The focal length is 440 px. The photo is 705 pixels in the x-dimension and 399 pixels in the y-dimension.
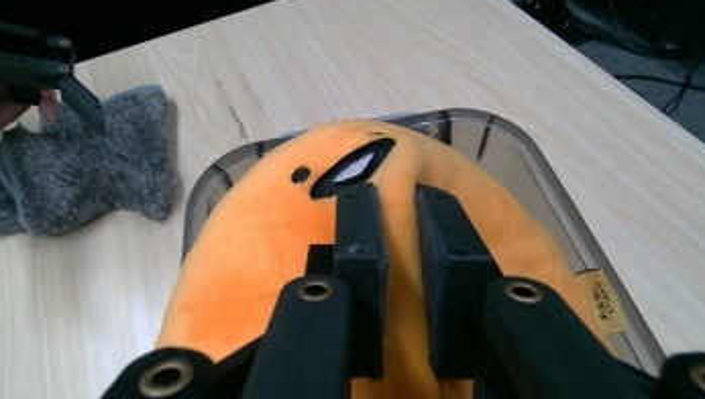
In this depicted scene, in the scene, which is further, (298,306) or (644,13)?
(644,13)

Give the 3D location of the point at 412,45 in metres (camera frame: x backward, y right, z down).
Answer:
(-0.465, 0.063, -0.163)

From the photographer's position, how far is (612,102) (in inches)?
15.78

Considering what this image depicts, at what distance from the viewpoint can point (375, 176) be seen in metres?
0.107

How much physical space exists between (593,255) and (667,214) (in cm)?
21.0

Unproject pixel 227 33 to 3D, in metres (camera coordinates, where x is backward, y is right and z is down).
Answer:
(-0.494, -0.142, -0.188)

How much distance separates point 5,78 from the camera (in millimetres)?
287

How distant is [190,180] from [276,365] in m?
0.346

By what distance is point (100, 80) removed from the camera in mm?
457

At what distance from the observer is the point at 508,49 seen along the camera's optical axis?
454 mm

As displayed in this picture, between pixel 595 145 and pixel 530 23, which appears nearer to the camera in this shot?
pixel 595 145

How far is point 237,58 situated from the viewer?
46.7 centimetres

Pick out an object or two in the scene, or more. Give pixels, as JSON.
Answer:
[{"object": "paper label", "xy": [598, 306]}, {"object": "orange fabric", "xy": [396, 249]}]

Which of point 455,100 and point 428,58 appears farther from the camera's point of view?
point 428,58

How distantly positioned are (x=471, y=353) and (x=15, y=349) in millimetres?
339

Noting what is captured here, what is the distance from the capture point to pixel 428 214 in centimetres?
8.8

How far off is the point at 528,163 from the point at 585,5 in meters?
1.592

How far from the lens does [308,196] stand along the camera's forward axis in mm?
106
